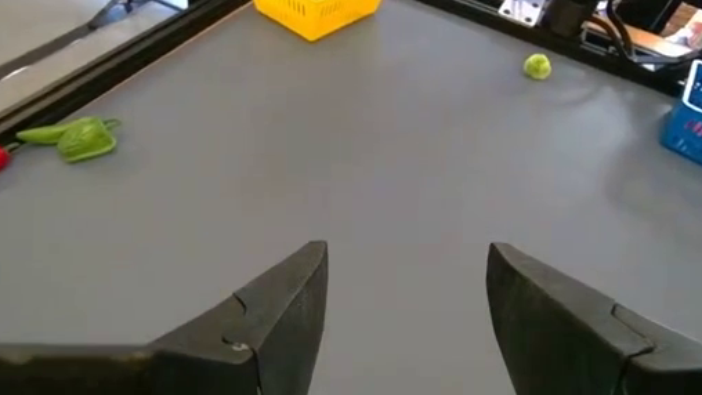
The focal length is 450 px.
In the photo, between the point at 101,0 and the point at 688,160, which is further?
the point at 101,0

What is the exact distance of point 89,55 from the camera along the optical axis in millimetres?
1728

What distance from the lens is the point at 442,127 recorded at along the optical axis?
1.421ft

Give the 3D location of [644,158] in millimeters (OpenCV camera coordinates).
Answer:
(304, -41, 455)

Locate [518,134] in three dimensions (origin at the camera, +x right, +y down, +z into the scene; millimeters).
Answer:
(169, -63, 446)

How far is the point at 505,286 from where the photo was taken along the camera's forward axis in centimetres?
8.7

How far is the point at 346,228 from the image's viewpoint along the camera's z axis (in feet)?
1.112

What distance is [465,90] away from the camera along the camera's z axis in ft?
1.580

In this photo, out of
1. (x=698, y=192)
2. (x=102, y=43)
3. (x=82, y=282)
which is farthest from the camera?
(x=102, y=43)

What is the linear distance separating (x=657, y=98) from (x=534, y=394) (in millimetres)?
594

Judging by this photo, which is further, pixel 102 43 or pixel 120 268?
pixel 102 43

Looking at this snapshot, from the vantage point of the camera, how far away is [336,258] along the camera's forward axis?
0.320 m

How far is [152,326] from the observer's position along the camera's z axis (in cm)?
27.0

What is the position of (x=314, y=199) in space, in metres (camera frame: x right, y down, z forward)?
(-0.029, 0.001, 0.352)

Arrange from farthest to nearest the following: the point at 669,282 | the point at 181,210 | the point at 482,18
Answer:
1. the point at 482,18
2. the point at 669,282
3. the point at 181,210

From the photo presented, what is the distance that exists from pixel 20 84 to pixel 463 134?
1.750 metres

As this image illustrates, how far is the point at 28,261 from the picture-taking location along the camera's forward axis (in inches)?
11.14

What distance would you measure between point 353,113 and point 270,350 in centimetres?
37.4

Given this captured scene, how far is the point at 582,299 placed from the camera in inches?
2.95

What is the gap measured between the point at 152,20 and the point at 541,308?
2186 mm

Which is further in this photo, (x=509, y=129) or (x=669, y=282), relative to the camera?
(x=509, y=129)

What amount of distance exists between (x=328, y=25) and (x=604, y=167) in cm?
32.4

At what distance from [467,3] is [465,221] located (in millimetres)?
360
